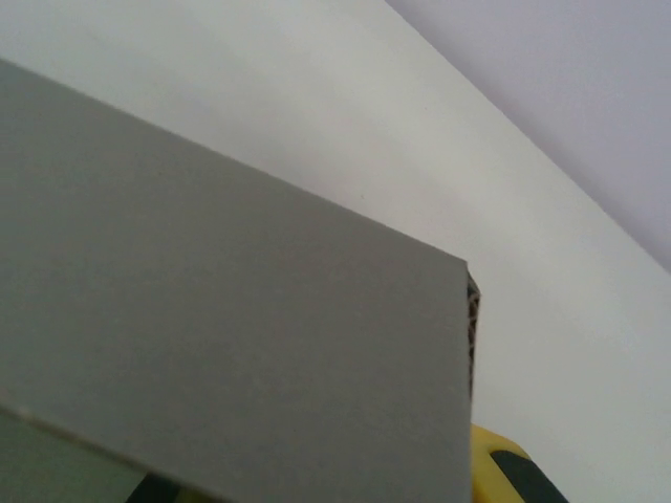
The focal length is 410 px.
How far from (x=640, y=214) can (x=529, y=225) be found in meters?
0.127

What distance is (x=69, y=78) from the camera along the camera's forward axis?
9.65 inches

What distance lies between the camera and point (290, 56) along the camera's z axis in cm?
32.8

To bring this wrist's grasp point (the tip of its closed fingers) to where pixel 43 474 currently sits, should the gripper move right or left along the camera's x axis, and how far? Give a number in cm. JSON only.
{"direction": "left", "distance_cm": 12.8}

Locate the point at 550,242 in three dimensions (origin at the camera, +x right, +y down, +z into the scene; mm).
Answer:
(197, -8, 377)

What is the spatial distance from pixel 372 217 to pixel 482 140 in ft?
0.539

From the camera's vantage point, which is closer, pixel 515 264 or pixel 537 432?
pixel 537 432

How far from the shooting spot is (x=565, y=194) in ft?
1.353

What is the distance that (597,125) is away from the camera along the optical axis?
37.1 cm

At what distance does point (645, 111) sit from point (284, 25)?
0.312 metres

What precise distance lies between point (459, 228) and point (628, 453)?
8.69 inches

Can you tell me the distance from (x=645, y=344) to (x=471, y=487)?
1.390 ft

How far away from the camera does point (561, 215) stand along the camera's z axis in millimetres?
398

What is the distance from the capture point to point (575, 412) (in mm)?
313

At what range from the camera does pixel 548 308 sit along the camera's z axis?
1.127ft

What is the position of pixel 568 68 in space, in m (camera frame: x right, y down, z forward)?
(0.204, -0.161, 0.357)

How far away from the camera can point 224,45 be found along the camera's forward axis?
11.97 inches

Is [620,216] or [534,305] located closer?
[534,305]

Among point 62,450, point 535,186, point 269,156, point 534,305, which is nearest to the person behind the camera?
point 62,450

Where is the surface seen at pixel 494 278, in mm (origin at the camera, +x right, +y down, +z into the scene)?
(127, 22, 331)

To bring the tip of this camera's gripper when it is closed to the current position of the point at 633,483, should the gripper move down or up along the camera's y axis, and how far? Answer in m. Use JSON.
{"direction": "down", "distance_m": 0.143}

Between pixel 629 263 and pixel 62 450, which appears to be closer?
pixel 62 450

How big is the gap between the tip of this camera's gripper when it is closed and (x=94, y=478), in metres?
0.154

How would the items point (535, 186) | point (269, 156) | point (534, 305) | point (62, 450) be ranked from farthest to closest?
point (535, 186), point (534, 305), point (269, 156), point (62, 450)

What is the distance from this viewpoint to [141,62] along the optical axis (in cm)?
27.0

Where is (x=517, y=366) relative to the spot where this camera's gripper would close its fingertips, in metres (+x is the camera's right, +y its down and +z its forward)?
(0.134, 0.051, 0.213)

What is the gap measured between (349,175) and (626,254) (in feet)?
1.035
